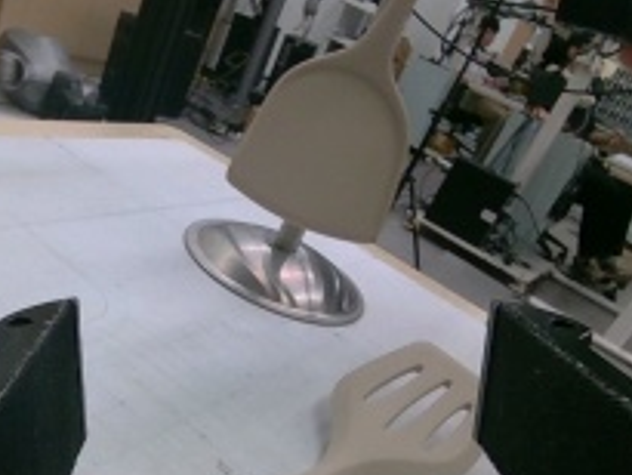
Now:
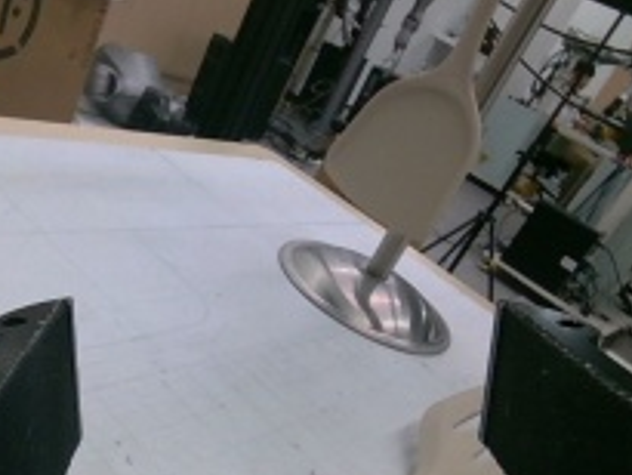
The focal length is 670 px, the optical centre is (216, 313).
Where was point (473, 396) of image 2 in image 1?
[384, 364]
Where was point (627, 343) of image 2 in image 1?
[548, 288]
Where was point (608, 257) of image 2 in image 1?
[525, 206]
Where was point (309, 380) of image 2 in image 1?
[217, 365]
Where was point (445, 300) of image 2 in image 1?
[359, 267]
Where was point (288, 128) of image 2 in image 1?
[206, 103]
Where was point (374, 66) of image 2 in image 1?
[286, 34]
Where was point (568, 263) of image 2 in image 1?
[488, 216]
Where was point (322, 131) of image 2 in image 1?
[240, 103]
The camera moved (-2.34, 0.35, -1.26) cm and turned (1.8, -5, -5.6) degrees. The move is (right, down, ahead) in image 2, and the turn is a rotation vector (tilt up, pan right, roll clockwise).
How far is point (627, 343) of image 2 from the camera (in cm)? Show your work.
Match in image 1: (548, 288)
Lens distortion: small
Without the rotation = (548, 288) rotated by (-1.8, 5, 5.6) degrees = (624, 345)
Disparity in x = 624 - 627 = -3 px, too small to triangulate
Estimated depth ≈ 298.5 cm
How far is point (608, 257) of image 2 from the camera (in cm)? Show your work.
Match in image 1: (525, 206)
Lens distortion: small
Without the rotation = (525, 206) rotated by (-1.8, 5, 5.6) degrees = (606, 258)
Disparity in x = 606 - 608 = -2 px, too small to triangulate
Estimated depth ≈ 291.9 cm
